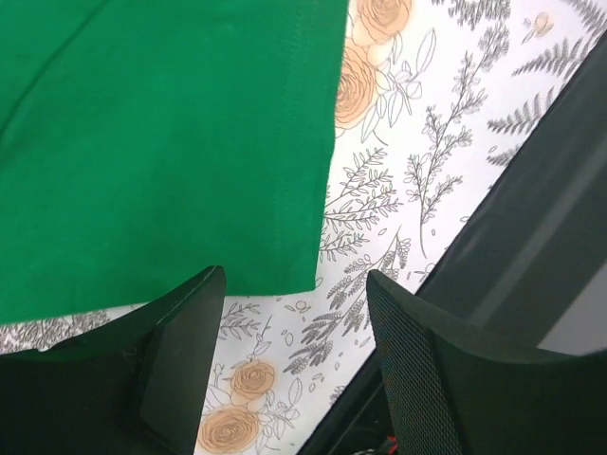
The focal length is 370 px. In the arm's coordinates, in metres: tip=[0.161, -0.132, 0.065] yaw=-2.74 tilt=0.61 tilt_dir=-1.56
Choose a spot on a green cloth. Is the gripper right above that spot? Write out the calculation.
Green cloth: pixel (167, 135)
Going straight down, the gripper lands at: (268, 235)
Offset right in the picture ≈ -0.046 m
Offset up in the picture ≈ 0.052 m
Picture right, in the arm's axes = (cos(yaw), sin(yaw)) = (cos(-2.74), sin(-2.74)) = (-0.920, -0.391)
Picture up, in the arm's axes = (-sin(yaw), cos(yaw)) = (0.391, -0.920)
Move = offset right × picture right + offset up × picture up = -0.046 × (-0.920, -0.391) + 0.052 × (0.391, -0.920) = (0.063, -0.030) m
Target = tip + move = (0.161, -0.132) + (0.063, -0.030) = (0.224, -0.162) m
Distance to move = √(0.063² + (-0.030)²) = 0.070 m
Lined up (within 0.02 m)? 0.070 ≥ 0.02, so no
